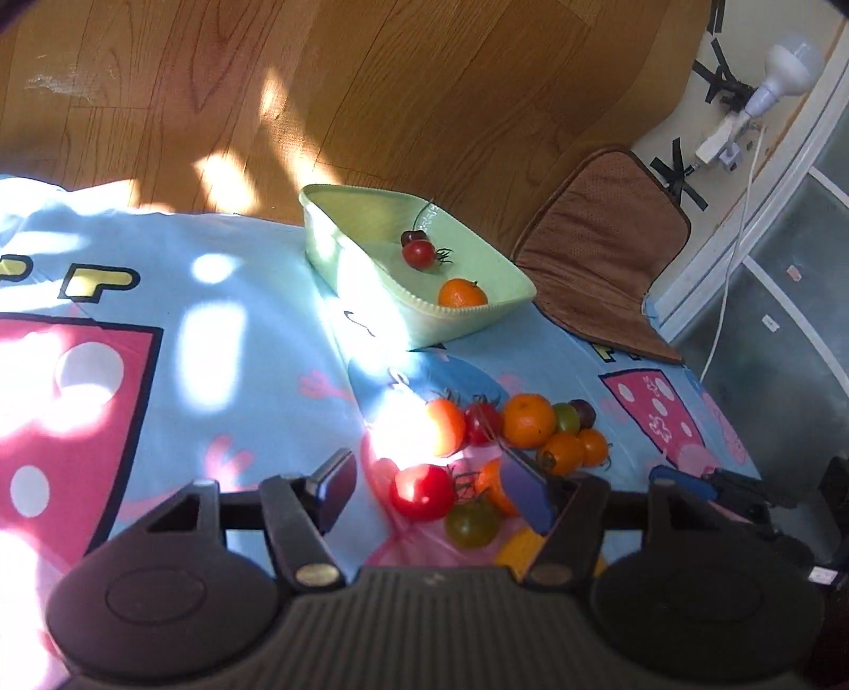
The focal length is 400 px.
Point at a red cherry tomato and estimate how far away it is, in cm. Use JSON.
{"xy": [423, 490], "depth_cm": 17.8}
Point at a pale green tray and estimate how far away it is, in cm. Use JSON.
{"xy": [364, 226], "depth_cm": 35.8}
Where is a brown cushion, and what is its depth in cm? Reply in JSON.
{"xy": [594, 250], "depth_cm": 55.2}
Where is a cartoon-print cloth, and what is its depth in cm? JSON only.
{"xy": [169, 351], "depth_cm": 17.9}
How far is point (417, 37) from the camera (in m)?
0.259
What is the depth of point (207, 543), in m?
0.061
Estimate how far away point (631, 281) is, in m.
0.652
